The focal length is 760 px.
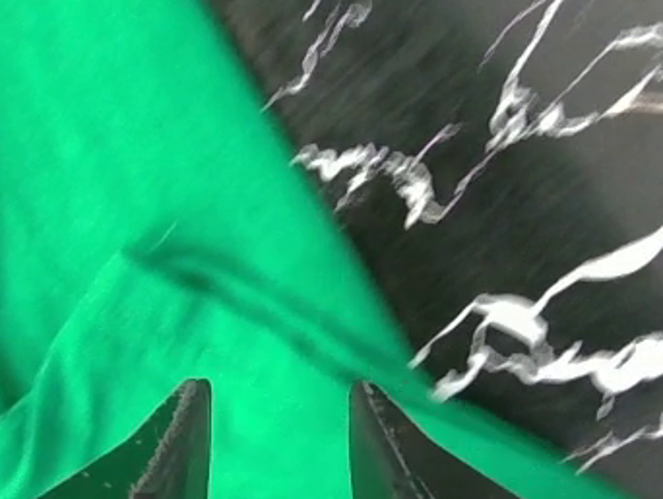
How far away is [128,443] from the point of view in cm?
10.5

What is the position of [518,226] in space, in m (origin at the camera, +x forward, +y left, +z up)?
(0.205, -0.049, 0.006)

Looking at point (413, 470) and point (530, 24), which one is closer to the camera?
point (413, 470)

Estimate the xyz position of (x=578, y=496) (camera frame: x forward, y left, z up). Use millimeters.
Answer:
(206, -67, -67)

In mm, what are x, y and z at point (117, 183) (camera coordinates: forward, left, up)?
(209, 60, 18)

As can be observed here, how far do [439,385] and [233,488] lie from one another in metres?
0.065

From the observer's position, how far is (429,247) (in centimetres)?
20.7

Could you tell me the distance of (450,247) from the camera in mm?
207

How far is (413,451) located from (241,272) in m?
0.112

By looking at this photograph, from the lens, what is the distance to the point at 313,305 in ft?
0.681

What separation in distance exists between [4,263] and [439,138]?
0.125m

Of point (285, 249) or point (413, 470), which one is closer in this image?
point (413, 470)

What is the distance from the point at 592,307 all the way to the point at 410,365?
5.1cm

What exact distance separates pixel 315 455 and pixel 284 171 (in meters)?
0.078

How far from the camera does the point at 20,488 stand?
200 millimetres

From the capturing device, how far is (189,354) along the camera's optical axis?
0.208 metres

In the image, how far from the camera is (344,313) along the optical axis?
207mm

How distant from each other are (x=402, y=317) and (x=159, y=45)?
0.099 metres

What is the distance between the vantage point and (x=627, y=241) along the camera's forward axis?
0.203 m

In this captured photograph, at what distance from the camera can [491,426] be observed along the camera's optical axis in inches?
8.26

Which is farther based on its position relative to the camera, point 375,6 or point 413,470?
point 375,6
